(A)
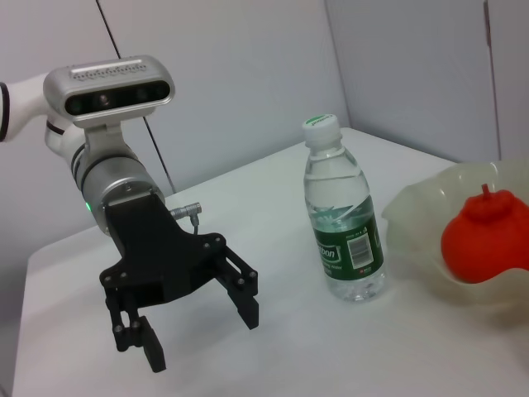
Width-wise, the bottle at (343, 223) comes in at 60 mm.
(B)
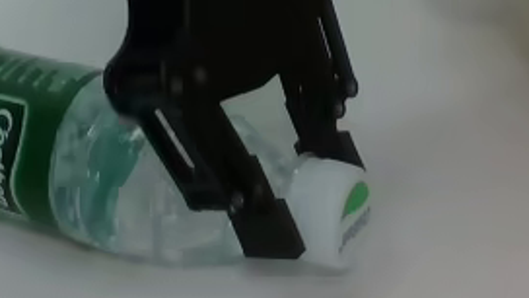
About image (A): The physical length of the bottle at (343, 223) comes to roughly 182 mm.
